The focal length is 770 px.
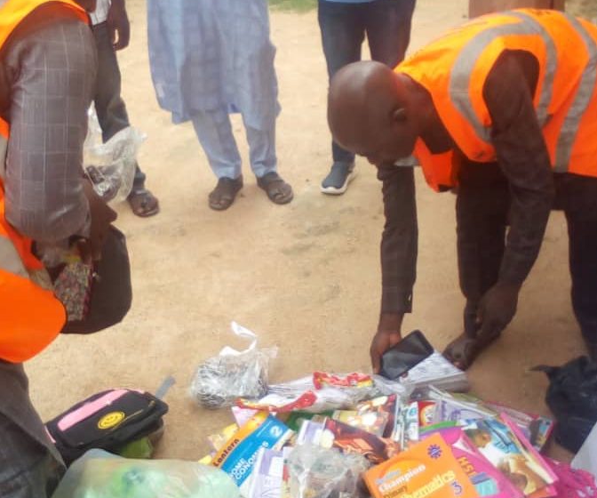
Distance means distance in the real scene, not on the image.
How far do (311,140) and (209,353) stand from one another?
6.19ft

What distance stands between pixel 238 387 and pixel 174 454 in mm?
294

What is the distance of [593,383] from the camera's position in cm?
230

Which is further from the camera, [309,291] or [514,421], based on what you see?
[309,291]

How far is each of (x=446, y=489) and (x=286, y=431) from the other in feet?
1.82

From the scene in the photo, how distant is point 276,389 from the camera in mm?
2483

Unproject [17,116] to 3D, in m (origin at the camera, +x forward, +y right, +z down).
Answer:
(1.32, -0.48, -0.22)

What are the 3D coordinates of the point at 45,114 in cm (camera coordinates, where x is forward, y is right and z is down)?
(132, -43, -23)

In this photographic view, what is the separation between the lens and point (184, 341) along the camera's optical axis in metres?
2.92

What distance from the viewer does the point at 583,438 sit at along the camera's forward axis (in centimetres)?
224

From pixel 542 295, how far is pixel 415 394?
34.0 inches

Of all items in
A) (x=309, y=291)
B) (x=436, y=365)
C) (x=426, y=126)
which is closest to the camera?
(x=426, y=126)

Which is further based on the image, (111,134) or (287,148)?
(287,148)

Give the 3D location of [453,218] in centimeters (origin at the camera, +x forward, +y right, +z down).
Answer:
(346, 70, -14)

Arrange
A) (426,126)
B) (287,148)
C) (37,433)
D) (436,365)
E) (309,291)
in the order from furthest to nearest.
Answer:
1. (287,148)
2. (309,291)
3. (436,365)
4. (426,126)
5. (37,433)

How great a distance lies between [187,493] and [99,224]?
74 cm

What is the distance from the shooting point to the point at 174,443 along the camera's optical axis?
247cm

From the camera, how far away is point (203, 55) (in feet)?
11.3

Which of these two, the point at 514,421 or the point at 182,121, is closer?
the point at 514,421

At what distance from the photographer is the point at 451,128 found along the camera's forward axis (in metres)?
1.99

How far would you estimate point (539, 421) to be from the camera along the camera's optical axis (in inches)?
89.2

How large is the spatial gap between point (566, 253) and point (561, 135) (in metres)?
1.14

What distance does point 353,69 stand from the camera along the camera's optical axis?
191cm
